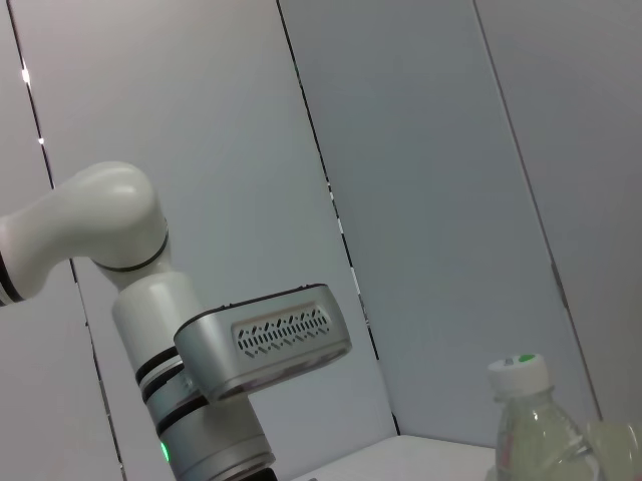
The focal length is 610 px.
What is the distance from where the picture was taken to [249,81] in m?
0.97

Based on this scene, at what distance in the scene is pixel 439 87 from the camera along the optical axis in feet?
2.35

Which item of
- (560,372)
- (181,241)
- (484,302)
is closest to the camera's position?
(560,372)

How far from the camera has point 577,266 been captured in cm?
60.1

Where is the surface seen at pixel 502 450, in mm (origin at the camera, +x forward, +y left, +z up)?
(341, -97, -116)

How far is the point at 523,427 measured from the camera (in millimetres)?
334

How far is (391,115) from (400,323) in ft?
0.99

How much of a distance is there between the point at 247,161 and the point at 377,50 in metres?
0.27

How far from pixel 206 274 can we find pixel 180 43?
1.172ft

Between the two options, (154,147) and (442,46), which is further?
(154,147)

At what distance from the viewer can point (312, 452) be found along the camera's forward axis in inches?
35.84

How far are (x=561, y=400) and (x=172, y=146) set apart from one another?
2.052ft

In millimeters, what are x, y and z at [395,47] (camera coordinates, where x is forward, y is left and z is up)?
(770, -86, 246)

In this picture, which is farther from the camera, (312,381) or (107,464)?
(312,381)

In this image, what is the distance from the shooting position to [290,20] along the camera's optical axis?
98.5 cm

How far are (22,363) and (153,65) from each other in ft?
1.50

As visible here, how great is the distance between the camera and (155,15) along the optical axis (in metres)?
0.93

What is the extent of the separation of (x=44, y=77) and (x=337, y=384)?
615mm

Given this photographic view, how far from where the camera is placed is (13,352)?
781 millimetres

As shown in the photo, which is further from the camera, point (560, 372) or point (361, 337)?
point (361, 337)

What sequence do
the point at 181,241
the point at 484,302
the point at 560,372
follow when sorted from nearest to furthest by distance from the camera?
the point at 560,372 < the point at 484,302 < the point at 181,241

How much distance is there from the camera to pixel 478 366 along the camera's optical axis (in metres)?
0.76

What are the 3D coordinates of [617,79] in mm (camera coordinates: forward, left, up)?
(526, -249, 140)
